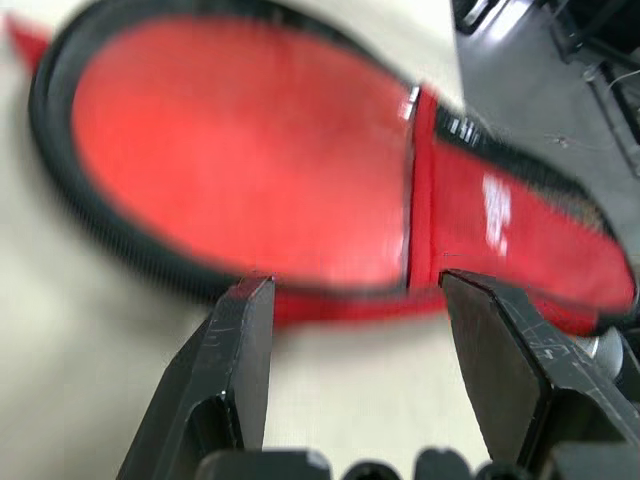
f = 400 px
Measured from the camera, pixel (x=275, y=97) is 6.8 inches away.
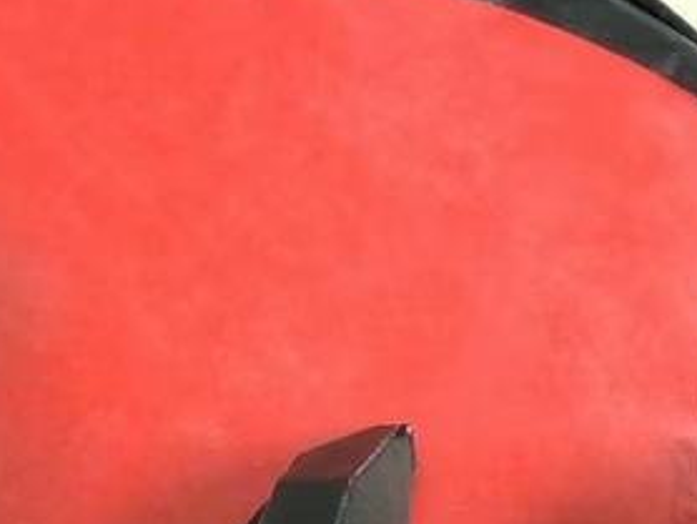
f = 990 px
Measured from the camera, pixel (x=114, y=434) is 4.5 inches away.
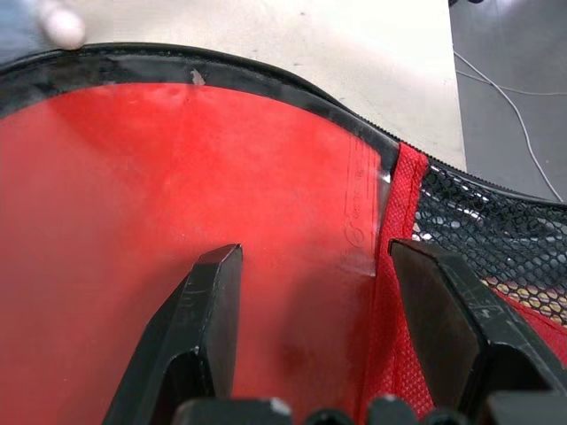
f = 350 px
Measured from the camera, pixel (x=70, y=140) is 4.6 inches away.
